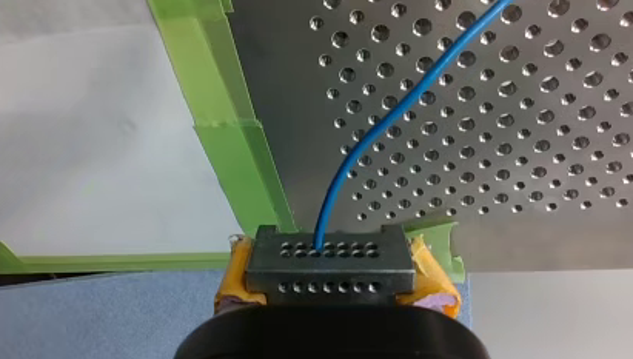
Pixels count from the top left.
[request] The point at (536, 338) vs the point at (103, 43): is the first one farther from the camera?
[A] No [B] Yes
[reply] B
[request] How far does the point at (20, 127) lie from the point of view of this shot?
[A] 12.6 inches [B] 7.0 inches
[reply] A
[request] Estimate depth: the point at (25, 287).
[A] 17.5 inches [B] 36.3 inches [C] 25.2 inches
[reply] A
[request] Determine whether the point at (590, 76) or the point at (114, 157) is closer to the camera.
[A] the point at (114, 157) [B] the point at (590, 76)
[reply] B
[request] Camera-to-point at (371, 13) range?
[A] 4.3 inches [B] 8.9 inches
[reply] B
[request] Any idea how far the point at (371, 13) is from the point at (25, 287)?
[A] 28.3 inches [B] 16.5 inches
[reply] B
